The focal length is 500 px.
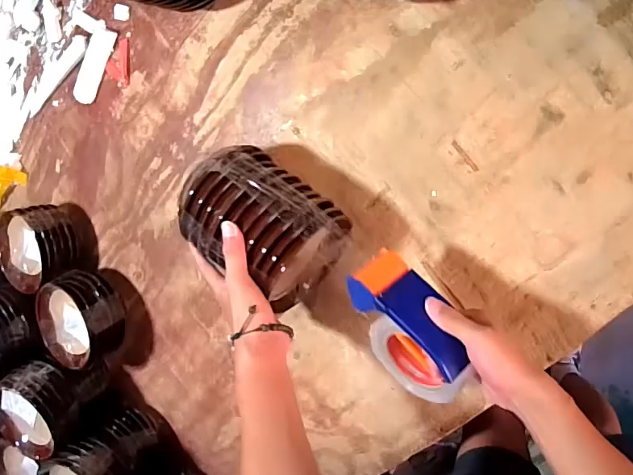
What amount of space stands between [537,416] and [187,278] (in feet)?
1.75

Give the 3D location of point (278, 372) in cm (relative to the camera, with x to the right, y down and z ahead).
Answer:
(-4.0, 13.5, 48.7)

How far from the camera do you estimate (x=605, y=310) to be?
0.53 metres

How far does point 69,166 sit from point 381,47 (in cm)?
58.1

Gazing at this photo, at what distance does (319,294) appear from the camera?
665 millimetres

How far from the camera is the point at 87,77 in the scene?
0.74 m

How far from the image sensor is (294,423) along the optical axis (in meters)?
0.46

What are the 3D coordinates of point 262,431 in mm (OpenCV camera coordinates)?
(-55, 184, 448)

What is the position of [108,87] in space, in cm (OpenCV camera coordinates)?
(-34.9, -24.8, 74.4)

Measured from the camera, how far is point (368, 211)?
0.62 m

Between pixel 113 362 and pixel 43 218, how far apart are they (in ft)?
0.96

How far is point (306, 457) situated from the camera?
1.422 ft

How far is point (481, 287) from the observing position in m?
0.59

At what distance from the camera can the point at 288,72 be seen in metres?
0.63

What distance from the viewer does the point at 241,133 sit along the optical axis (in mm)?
671

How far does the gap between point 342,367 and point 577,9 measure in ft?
1.85

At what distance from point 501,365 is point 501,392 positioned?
0.096 feet

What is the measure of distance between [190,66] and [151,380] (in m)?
0.53
